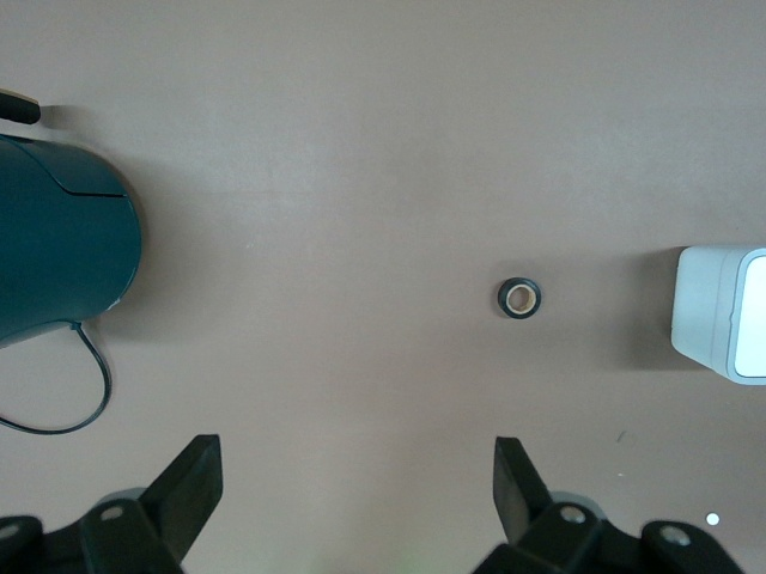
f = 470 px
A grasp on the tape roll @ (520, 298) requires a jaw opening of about 0.055 metres.
